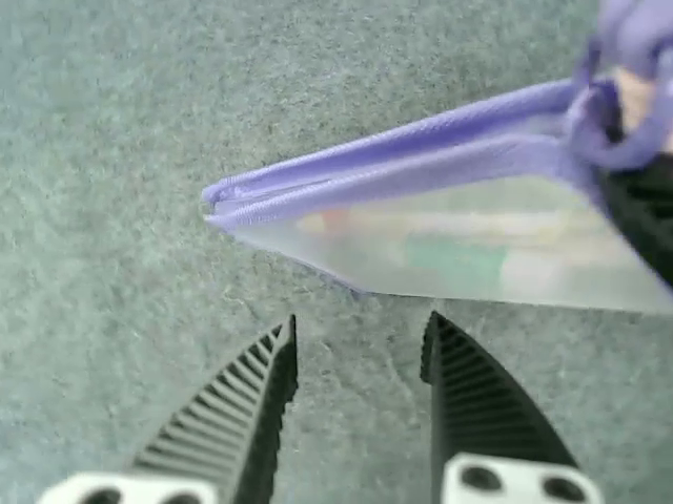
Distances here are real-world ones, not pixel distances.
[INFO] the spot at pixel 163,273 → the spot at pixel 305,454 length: 14.8 cm
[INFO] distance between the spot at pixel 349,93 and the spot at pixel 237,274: 15.6 cm
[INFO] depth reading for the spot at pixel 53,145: 34.0 cm
